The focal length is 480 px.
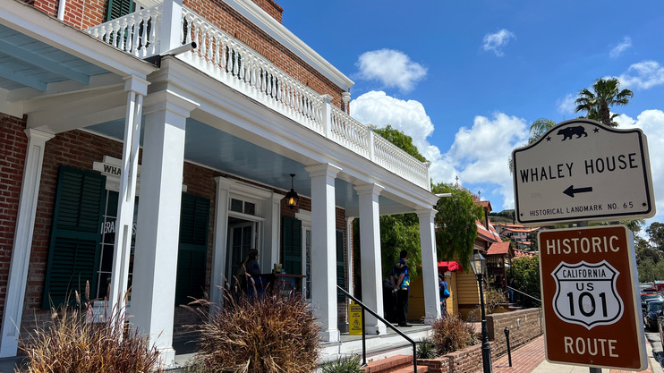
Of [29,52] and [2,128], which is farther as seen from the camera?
[2,128]

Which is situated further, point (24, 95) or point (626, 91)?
point (626, 91)

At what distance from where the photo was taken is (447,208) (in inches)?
881

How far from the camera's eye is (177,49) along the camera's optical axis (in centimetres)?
596

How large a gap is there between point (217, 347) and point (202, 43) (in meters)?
4.14

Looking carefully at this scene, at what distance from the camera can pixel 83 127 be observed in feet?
24.1

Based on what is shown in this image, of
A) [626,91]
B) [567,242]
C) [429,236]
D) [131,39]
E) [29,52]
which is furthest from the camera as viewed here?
[626,91]

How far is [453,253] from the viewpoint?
22808 millimetres

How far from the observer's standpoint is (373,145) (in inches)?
450

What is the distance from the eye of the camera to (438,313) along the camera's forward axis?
12064mm

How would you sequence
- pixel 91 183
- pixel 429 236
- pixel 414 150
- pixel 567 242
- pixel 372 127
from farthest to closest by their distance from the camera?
pixel 414 150
pixel 429 236
pixel 372 127
pixel 91 183
pixel 567 242

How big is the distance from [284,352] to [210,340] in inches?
33.5

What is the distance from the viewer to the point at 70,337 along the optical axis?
12.2 feet

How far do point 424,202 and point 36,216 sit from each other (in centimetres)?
985

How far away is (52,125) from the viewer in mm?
6994

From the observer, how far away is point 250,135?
771 centimetres

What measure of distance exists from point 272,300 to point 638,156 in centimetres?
433

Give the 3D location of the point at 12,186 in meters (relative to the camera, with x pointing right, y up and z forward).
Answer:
(-4.55, 0.00, 6.80)

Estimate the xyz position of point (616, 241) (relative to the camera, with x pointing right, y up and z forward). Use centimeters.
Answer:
(136, -26, 229)

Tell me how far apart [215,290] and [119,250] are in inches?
206

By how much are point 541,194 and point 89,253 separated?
23.6 ft

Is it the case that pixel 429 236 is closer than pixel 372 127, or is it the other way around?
pixel 372 127

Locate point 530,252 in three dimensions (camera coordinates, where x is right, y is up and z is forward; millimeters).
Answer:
(21542, -7196, 51979)
